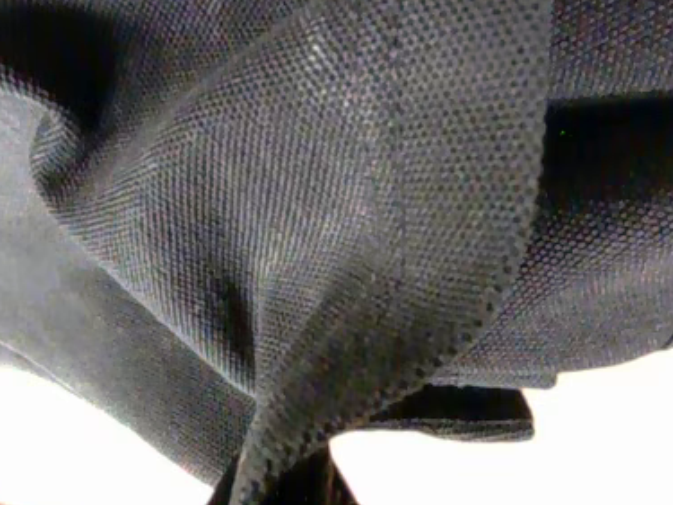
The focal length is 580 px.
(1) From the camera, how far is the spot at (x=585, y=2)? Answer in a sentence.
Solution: The depth is 9.3 cm.
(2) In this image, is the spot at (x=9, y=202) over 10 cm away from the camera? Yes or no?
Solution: Yes.
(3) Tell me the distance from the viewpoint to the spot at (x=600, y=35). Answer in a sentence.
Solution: Its depth is about 9.6 cm.
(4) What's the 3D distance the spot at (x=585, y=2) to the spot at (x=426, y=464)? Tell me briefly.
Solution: Estimated: 15.5 cm.
